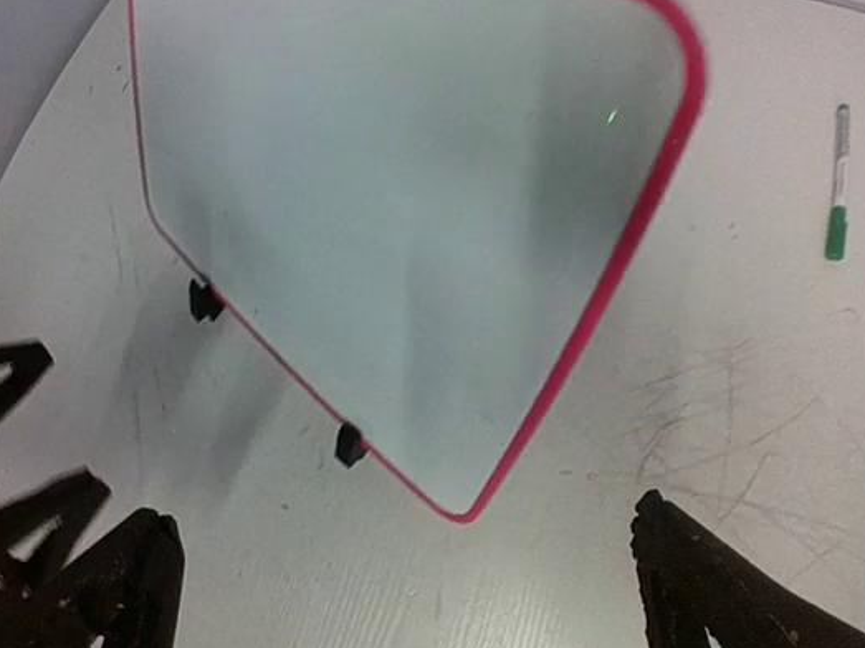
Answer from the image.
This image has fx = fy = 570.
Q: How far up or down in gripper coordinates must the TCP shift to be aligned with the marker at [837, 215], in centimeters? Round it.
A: It's 3 centimeters down.
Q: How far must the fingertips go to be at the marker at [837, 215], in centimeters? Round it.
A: Looks like 40 centimeters.
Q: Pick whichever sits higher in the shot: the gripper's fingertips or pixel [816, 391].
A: In the shot, pixel [816, 391] appears higher than the gripper's fingertips.
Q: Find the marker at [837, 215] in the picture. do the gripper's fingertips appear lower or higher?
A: In the picture, the gripper's fingertips appear lower than the marker at [837, 215].
